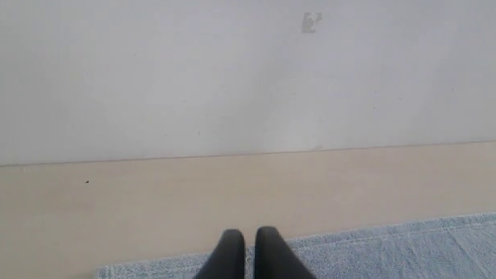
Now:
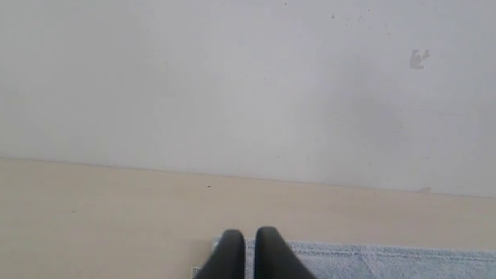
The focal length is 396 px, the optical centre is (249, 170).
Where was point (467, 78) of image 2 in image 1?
[359, 40]
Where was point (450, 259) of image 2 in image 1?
[336, 244]
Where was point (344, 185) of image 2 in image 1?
[239, 153]
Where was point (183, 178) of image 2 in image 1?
[54, 171]
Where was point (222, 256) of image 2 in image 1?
on the gripper
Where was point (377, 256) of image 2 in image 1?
hidden
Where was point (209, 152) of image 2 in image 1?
[81, 138]
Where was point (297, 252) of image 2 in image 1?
[190, 268]
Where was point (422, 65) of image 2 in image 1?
[313, 29]
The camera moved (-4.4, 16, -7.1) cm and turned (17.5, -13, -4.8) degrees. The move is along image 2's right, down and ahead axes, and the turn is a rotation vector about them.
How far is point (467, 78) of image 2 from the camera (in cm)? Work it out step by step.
Same point in image 1: (359, 40)
Lens distortion: small
Without the rotation = (359, 40) rotated by (-17.5, 13, 4.8) degrees = (462, 173)
Shift in y = 173 - 78 = 95 px
Pixels from centre = 173 - 170 = 3 px
Depth = (focal length * move down - pixels from centre * move ahead) / shift = (396 * 16 - 3 * (-7.1)) / 95 = (6336 - (-21.3)) / 95 = 6357.3 / 95 = 66.9 cm
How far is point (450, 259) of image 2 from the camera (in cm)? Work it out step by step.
Same point in image 1: (336, 244)
Lens distortion: small
Without the rotation = (336, 244) rotated by (-17.5, 13, 4.8) degrees = (442, 408)
Shift in y = 408 - 259 = 149 px
Pixels from centre = 408 - 170 = 238 px
Depth = (focal length * move down - pixels from centre * move ahead) / shift = (396 * 16 - 238 * (-7.1)) / 149 = (6336 - (-1689.8)) / 149 = 8025.8 / 149 = 53.9 cm
